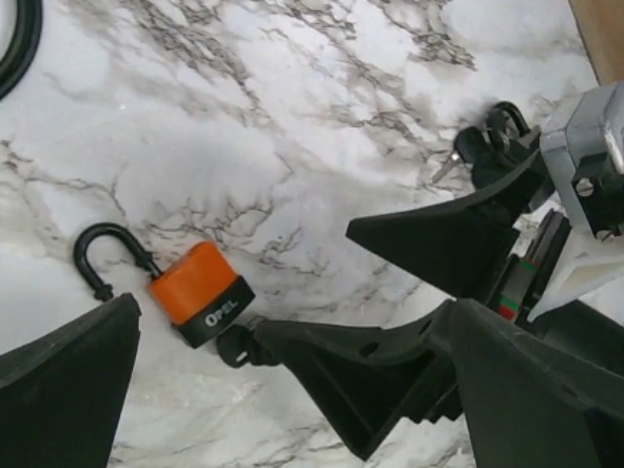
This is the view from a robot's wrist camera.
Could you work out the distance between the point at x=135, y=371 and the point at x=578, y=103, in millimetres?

They're about 247 mm apart.

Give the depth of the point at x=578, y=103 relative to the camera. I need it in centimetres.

It's 19.2 cm away.

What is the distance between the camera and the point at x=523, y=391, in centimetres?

I'd estimate 9.7 cm.

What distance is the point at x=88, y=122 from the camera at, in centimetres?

Approximately 28.2 cm.

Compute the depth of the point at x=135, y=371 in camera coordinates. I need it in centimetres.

30.1 cm from the camera.

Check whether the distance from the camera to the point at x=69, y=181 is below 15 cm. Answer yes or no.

no

